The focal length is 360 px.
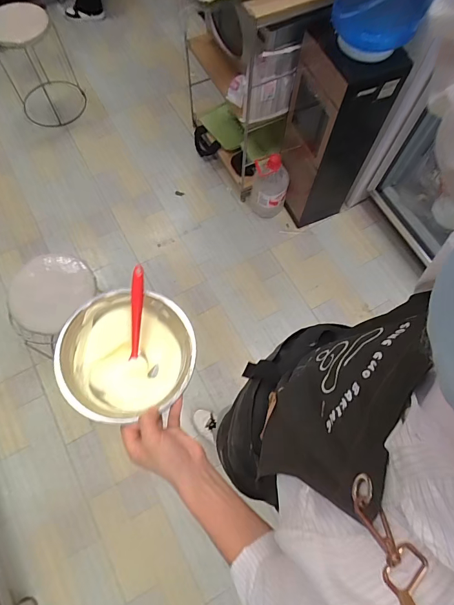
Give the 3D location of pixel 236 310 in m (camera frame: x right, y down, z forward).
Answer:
(0.043, 0.038, 1.624)

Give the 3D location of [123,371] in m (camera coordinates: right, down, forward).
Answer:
(-0.159, 0.105, 0.557)

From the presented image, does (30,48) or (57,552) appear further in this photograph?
(30,48)

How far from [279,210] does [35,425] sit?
1.412 m

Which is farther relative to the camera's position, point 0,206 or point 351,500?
point 0,206

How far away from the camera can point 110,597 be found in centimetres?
125.1

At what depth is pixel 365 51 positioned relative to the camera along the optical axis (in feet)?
3.389

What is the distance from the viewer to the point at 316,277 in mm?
1666

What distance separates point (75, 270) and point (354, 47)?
1.087 metres

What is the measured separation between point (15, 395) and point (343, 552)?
5.056ft

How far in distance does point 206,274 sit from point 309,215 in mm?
558

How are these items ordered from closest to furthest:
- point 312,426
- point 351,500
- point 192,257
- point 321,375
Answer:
point 351,500 → point 312,426 → point 321,375 → point 192,257

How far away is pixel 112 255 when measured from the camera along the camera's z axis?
1735mm

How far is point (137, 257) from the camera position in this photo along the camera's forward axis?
1730 millimetres

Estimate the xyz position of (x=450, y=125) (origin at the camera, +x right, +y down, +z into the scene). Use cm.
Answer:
(17.6, -13.9, 28.5)

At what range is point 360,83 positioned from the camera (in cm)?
106.2

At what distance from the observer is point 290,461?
36.2cm

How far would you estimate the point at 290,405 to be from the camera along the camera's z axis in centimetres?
42.2

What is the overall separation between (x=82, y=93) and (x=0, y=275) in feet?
3.767

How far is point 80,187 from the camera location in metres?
1.746

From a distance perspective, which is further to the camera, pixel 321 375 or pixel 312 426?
pixel 321 375

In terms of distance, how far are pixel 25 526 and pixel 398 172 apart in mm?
1967

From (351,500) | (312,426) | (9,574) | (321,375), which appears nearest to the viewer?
(351,500)
